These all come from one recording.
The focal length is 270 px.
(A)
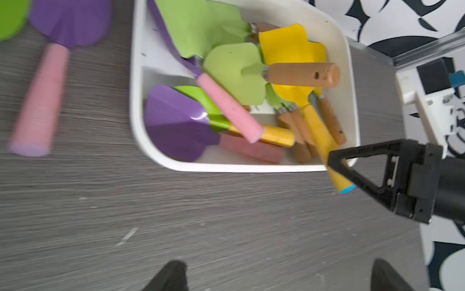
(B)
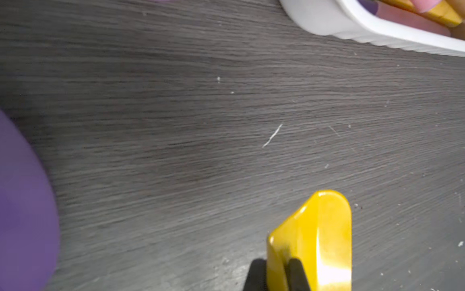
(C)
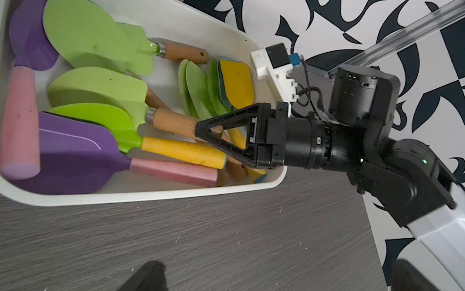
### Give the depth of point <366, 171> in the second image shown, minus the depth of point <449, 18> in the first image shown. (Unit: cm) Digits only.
-30.6

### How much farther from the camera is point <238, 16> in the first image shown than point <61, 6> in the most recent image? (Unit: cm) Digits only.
8.1

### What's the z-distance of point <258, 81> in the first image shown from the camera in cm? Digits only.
37.3

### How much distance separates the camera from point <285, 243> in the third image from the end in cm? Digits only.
41.5

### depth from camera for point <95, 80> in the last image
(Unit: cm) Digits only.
31.9

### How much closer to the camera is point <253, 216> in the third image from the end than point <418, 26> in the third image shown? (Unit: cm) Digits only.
22.9

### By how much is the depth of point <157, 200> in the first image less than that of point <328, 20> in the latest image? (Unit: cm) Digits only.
25.5

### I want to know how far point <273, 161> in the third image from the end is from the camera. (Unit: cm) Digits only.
38.8

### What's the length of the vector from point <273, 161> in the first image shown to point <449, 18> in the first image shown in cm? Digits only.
56.4

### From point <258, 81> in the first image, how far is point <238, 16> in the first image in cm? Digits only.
10.3

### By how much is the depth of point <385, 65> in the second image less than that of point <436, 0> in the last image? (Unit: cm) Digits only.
30.5

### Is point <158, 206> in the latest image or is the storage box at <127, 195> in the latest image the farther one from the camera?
point <158, 206> in the latest image

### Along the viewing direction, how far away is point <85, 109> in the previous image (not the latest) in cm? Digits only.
15.1

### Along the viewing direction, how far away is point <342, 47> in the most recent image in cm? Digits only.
69.7

